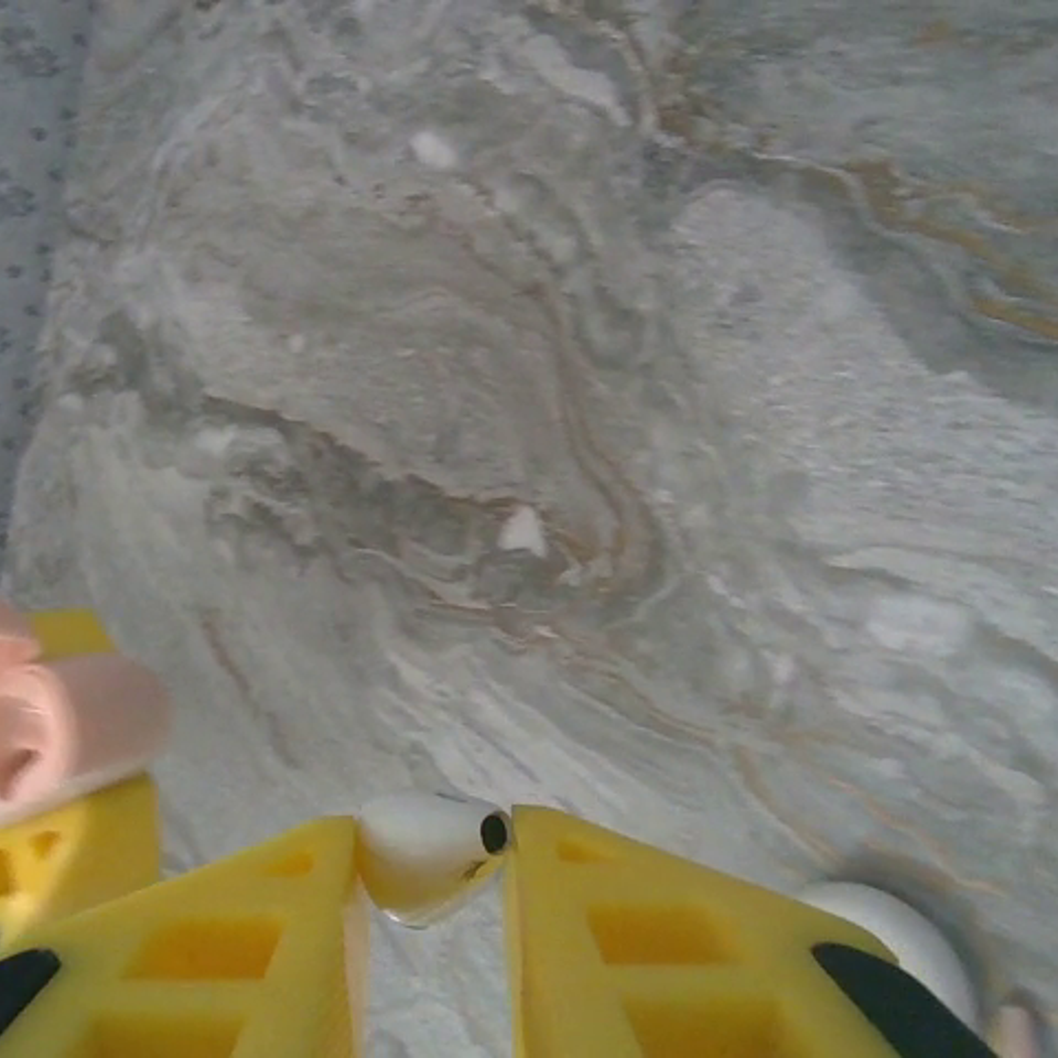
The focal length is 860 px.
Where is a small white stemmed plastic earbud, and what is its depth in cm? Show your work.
Pixel: (430, 847)
Edge pixels: (431, 925), (436, 795)
Span in pixels = √((436 - 431)² + (925 - 795)²) = 130 px
Real span ≈ 1.4 cm
Depth = focal length × real span / span in pixels = 860 × 1.4 / 130 = 9.3 cm
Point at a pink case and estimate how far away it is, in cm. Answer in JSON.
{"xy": [18, 732], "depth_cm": 13.9}
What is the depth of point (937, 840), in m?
0.21
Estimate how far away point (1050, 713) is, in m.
0.20
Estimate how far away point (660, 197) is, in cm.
28.9
